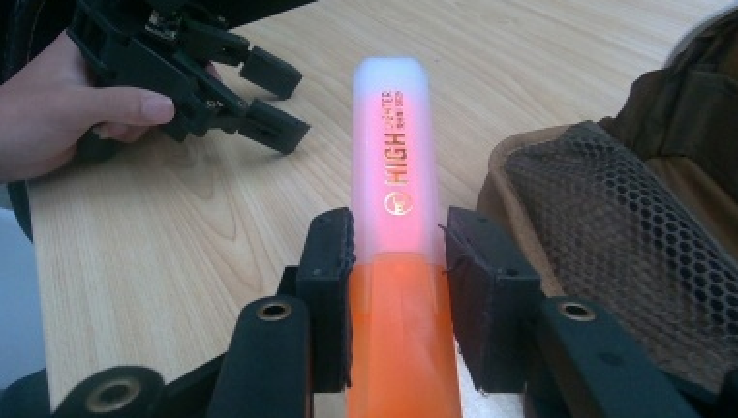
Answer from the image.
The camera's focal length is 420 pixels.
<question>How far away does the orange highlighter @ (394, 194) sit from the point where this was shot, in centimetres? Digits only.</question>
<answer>10.4</answer>
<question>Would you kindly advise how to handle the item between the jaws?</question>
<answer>Squeeze gently, avoid loosening its cap</answer>
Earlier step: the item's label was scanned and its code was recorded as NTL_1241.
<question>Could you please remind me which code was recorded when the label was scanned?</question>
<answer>NTL_1241</answer>
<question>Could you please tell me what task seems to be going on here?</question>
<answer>Gripping or moving a highlighter</answer>
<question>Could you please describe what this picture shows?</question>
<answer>A highlighter with an orange lower part sits between two dark gripper jaws above a light wood-grain table, with a brown mesh-lined bag on the right and a hand holding a black mechanical device at the upper left.</answer>
